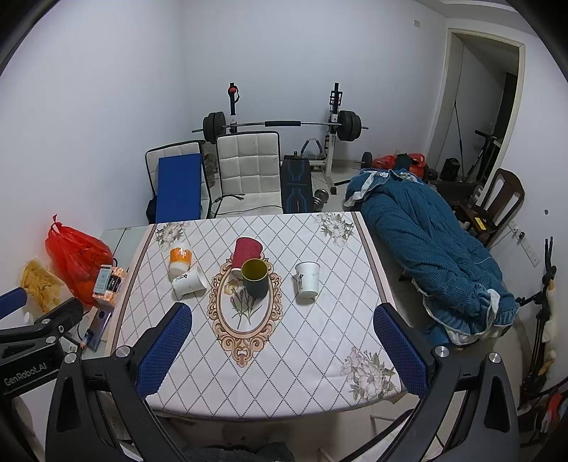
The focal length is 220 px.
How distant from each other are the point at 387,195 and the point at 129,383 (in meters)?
1.887

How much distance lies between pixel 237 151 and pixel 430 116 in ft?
8.361

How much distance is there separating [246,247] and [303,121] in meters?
1.977

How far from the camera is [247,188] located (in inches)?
57.68

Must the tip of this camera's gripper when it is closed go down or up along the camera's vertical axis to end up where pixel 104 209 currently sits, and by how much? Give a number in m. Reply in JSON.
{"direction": "up", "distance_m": 0.198}

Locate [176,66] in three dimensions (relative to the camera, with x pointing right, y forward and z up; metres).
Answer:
(-0.930, 1.298, 1.537)

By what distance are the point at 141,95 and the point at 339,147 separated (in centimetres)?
216.3

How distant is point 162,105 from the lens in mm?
1272

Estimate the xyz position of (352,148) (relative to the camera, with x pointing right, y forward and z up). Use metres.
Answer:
(0.861, 2.409, 1.128)

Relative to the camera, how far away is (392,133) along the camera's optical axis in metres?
2.230

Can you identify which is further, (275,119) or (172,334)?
(275,119)

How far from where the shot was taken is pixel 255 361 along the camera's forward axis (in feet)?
1.630

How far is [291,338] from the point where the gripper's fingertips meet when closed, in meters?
0.469

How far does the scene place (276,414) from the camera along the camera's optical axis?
40.2cm

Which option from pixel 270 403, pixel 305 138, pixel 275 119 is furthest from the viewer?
pixel 305 138

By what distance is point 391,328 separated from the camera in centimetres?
8.9

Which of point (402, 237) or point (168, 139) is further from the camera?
point (168, 139)

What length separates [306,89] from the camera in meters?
1.826

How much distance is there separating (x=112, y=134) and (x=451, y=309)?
205.7 cm

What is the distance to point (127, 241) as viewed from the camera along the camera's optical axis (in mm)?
775

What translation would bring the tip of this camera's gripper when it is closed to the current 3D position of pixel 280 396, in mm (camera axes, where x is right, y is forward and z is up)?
(-4, 306, -336)

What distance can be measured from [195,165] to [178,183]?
15.2 cm

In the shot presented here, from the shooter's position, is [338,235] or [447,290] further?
[447,290]

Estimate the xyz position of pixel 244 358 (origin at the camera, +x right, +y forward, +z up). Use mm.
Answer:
(-96, 502, -301)

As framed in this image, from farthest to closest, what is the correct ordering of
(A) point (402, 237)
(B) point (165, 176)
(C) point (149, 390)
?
(A) point (402, 237) → (B) point (165, 176) → (C) point (149, 390)

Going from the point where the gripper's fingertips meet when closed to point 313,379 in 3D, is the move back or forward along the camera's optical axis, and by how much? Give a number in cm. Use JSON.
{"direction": "forward", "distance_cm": 33.4}

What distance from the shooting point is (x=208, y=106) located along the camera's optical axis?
1.838 meters
